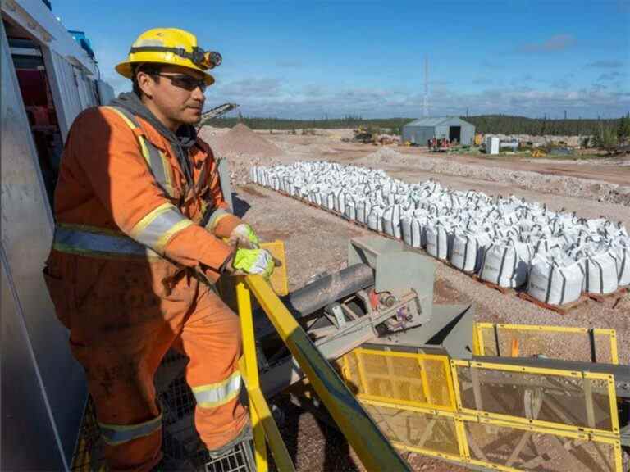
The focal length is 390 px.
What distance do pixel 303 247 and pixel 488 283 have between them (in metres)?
3.86

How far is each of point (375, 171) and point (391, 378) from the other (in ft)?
38.7

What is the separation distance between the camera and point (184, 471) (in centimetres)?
177

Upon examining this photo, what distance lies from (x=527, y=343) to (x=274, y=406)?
9.16ft

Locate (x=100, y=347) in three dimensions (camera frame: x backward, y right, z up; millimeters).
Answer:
(-1553, -854, -443)

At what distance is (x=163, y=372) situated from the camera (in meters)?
2.18

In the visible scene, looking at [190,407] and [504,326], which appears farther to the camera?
[504,326]

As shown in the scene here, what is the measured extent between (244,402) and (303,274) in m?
4.62

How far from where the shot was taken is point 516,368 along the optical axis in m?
2.80

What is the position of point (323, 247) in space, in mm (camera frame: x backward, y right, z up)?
(-8352, 184, -255)

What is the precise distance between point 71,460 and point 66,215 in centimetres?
138

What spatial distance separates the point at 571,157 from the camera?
2567 cm

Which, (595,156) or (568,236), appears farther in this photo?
(595,156)

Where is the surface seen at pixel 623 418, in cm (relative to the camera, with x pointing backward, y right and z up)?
(-344, 271, -161)

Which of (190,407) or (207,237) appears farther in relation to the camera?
(190,407)

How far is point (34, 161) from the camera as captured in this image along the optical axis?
2471mm

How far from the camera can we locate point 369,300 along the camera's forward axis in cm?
354

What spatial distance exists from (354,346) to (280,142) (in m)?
40.2

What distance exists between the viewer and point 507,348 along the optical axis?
12.8 feet

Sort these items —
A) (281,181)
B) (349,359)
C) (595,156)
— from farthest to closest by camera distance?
(595,156) > (281,181) > (349,359)

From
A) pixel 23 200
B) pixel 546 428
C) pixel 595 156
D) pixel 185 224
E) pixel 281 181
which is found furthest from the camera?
pixel 595 156

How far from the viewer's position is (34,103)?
471 cm

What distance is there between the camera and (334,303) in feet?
11.5
